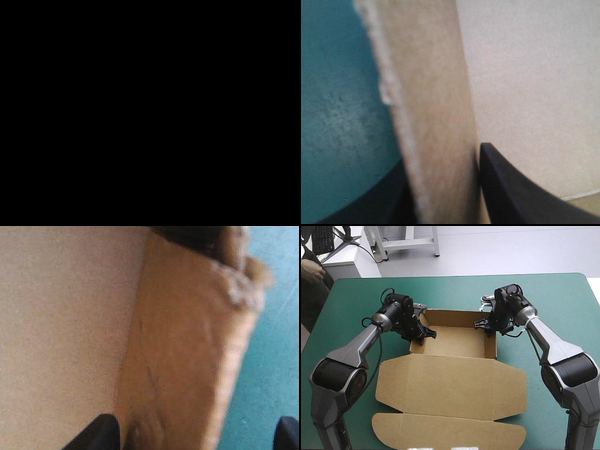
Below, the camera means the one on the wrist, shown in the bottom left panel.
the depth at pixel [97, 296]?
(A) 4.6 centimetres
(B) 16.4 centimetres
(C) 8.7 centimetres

(B)

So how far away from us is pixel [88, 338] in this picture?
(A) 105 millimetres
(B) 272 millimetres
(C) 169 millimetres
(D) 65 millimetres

(C)

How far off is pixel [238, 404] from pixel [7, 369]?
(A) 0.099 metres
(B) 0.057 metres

(A)

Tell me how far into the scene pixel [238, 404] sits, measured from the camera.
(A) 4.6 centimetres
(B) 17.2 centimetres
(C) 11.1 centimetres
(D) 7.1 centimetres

(B)

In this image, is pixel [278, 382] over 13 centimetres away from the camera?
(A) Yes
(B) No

(A)

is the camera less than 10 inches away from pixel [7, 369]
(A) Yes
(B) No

(A)

